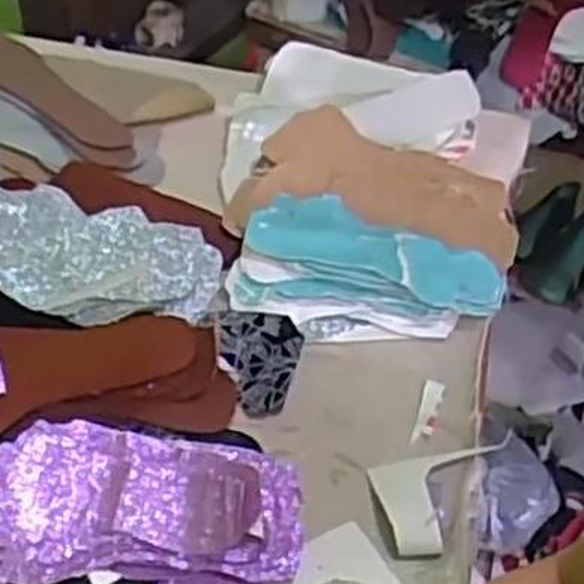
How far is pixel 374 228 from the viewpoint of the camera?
2.646 ft

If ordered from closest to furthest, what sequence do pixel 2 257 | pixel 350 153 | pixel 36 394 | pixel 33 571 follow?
1. pixel 33 571
2. pixel 36 394
3. pixel 2 257
4. pixel 350 153

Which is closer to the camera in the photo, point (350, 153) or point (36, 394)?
point (36, 394)

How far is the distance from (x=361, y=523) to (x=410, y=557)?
40 millimetres

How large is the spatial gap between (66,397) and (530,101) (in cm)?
73.8

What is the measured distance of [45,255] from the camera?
0.75m

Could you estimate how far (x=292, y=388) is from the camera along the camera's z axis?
0.72m

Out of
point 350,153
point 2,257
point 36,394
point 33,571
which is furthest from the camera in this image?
point 350,153

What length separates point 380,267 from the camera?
0.76 metres

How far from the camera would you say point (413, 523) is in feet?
2.06

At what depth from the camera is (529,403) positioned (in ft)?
5.76

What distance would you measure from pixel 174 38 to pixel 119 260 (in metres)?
1.28

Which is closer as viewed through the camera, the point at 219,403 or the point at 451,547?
the point at 451,547

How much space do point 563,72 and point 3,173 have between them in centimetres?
65.7

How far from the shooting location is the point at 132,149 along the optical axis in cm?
88.5

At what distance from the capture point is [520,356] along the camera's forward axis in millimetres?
1809

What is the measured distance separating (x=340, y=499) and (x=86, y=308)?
23.1cm

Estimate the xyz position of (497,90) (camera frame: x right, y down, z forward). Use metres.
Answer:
(0.239, -0.232, 1.185)

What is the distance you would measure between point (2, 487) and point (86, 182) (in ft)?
0.96

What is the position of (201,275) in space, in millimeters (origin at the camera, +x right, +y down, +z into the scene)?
(-69, -12, 770)

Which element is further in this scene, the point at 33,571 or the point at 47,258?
the point at 47,258

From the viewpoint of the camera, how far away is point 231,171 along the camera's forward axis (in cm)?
87.4

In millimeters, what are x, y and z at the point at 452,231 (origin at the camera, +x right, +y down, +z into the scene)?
(130, -48, 820)
